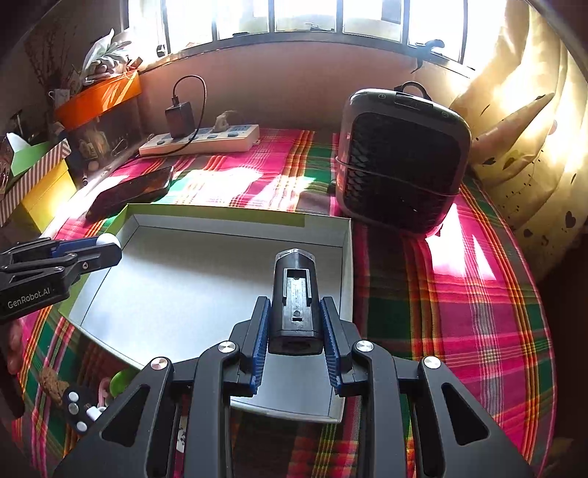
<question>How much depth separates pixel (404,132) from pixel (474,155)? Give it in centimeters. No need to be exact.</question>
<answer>Around 16 cm.</answer>
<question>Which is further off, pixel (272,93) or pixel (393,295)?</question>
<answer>Pixel (272,93).</answer>
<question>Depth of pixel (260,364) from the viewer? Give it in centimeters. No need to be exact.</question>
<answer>Around 8 cm.</answer>
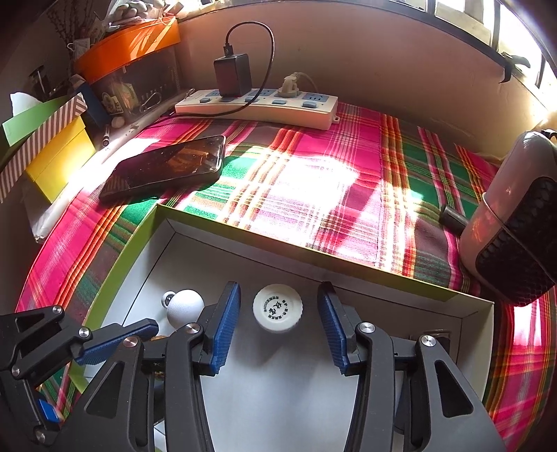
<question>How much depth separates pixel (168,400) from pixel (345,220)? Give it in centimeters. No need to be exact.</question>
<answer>Around 12 cm.</answer>
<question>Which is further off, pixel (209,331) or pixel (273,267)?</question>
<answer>Pixel (273,267).</answer>
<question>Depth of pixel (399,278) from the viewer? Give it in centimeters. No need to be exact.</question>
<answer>Around 10 cm.</answer>
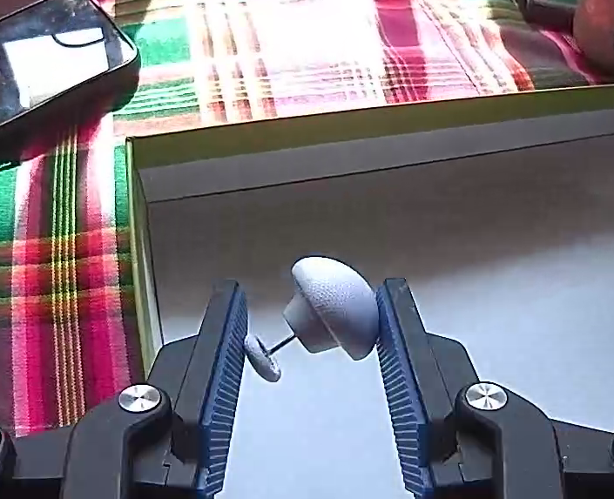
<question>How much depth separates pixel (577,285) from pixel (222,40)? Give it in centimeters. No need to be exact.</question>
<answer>Around 4 cm.</answer>
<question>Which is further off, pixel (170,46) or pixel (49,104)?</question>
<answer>Pixel (170,46).</answer>
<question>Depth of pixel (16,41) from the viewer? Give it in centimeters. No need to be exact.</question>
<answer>Around 20 cm.</answer>
